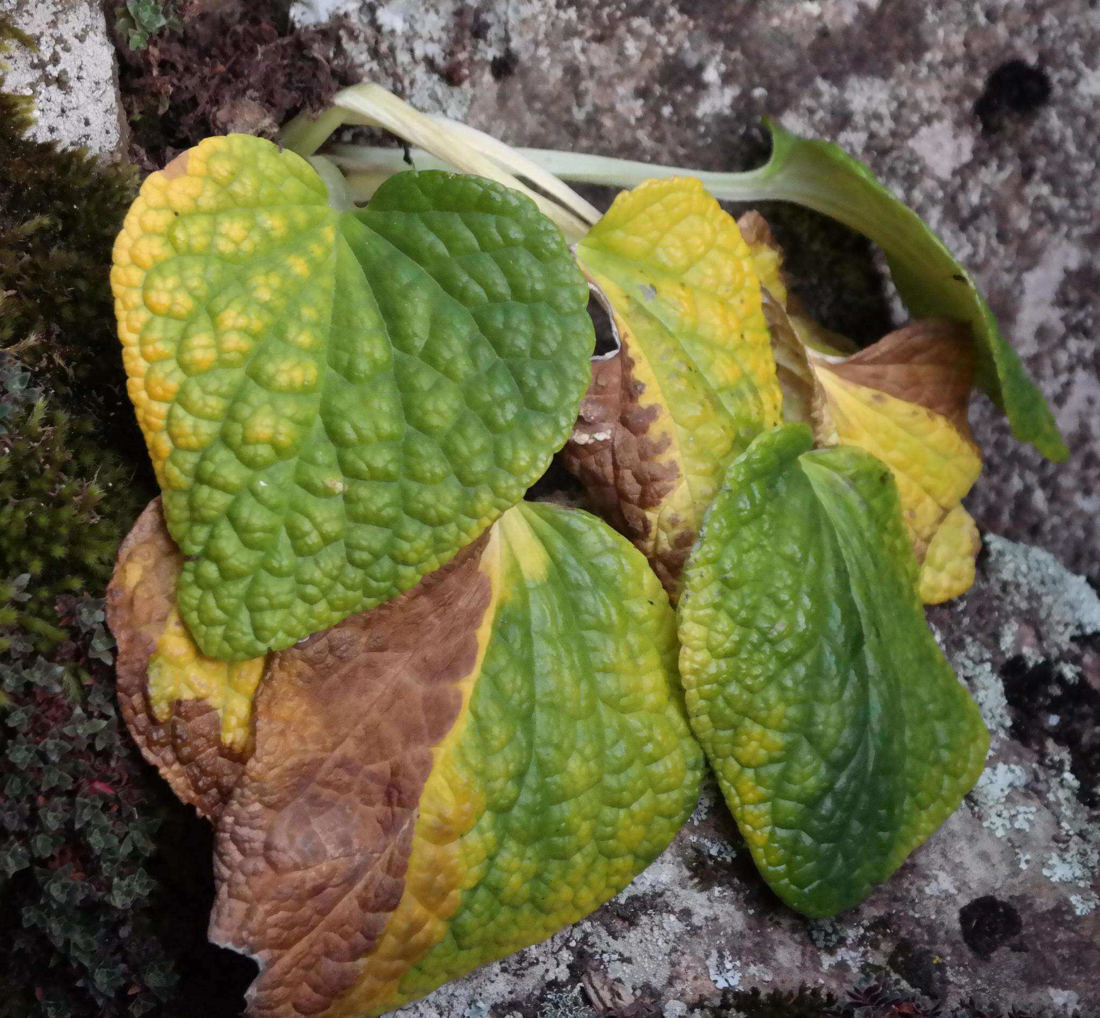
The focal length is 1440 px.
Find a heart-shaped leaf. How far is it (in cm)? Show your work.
Position in the image: (432, 762)
Edge pixels: (217, 860), (674, 653)
Size in pixels = √((674 − 217)² + (860 − 653)²) = 502 px
Physical size ≈ 10.3 cm
Depth = focal length × physical size / size in pixels = 1440 × 10.3 / 502 = 29.5 cm
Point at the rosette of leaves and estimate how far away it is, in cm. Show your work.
Position in the image: (485, 614)
Edge pixels: (149, 443), (974, 707)
Size in pixels = √((974 − 149)² + (707 − 443)²) = 866 px
Physical size ≈ 17.8 cm
Depth = focal length × physical size / size in pixels = 1440 × 17.8 / 866 = 29.6 cm
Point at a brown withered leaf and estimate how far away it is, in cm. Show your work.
Position in the image: (138, 644)
Edge pixels: (138, 518), (203, 816)
Size in pixels = √((203 − 138)² + (816 − 518)²) = 305 px
Physical size ≈ 6.0 cm
Depth = focal length × physical size / size in pixels = 1440 × 6.0 / 305 = 28.3 cm
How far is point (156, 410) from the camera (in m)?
0.269
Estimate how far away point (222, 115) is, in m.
0.332
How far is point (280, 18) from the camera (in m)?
0.346
